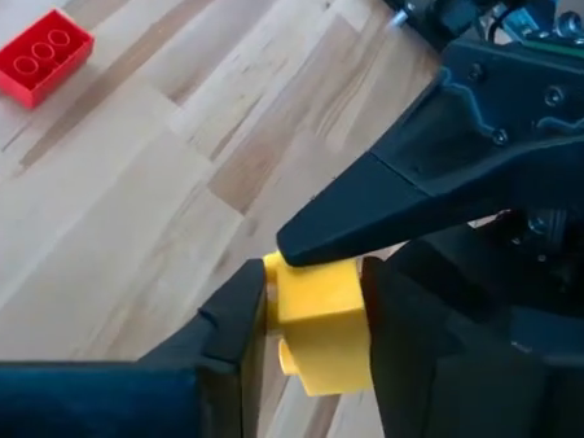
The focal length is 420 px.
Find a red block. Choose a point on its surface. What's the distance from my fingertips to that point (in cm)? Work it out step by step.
Where the fingertips would meet: pixel (315, 282), depth: about 11.0 cm
Red block: pixel (42, 57), depth: about 27.6 cm
Forward = object depth - fingertip depth = 27.6 - 11.0 = 16.6 cm
Right of the fingertips: about -16.6 cm
Down from the fingertips: about -11.9 cm
Distance = sqrt(forward^2 + right^2 + down^2) = sqrt(16.6^2 + (-16.6)^2 + (-11.9)^2) = 26.3 cm
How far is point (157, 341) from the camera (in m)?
0.266
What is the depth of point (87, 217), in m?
0.272
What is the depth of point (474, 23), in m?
0.519
